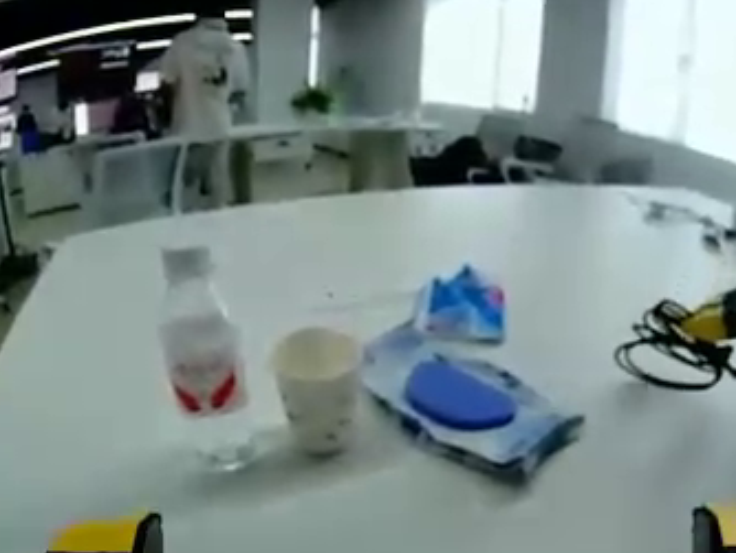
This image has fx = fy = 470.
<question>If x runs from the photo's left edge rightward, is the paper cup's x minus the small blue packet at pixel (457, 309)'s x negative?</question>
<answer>yes</answer>
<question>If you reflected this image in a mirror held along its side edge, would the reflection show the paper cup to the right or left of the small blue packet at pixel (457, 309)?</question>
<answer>right</answer>
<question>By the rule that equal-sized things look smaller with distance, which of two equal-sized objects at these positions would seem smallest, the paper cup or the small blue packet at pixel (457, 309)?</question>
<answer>the small blue packet</answer>
